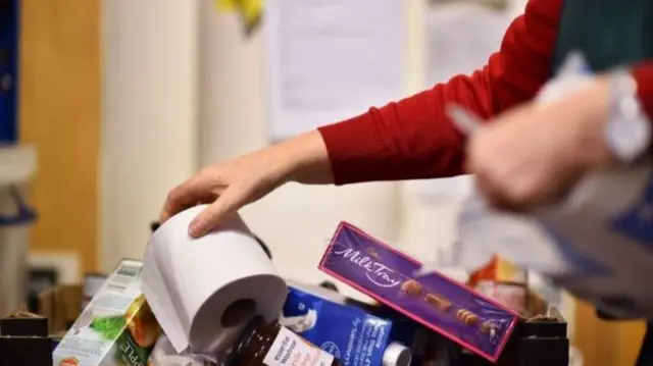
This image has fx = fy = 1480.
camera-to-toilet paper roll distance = 128 centimetres
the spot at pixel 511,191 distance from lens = 98 centimetres
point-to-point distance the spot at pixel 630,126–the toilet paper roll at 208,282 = 46 centimetres
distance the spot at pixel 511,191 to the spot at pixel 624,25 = 19 centimetres
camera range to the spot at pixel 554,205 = 99 centimetres
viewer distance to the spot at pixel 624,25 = 108 centimetres
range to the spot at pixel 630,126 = 96 centimetres
